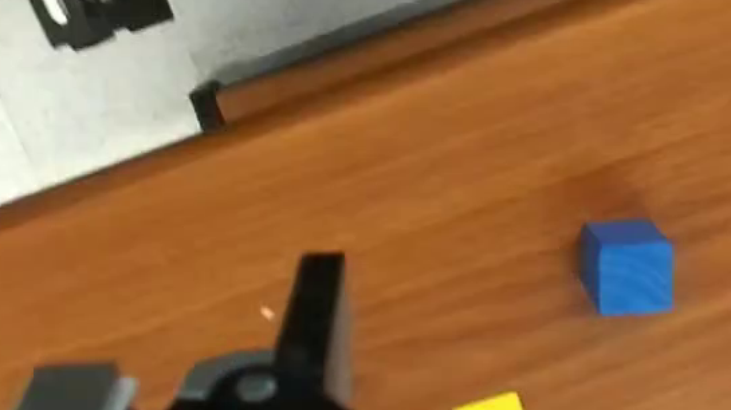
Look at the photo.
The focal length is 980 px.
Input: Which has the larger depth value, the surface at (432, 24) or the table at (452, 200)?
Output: surface at (432, 24)
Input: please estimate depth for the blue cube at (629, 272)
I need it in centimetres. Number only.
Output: 39.3
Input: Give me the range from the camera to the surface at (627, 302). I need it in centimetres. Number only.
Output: 39.7
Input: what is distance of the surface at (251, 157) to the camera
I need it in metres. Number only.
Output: 0.413
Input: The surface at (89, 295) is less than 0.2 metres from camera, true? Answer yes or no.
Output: No
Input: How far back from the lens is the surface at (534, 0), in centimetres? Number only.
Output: 108.1
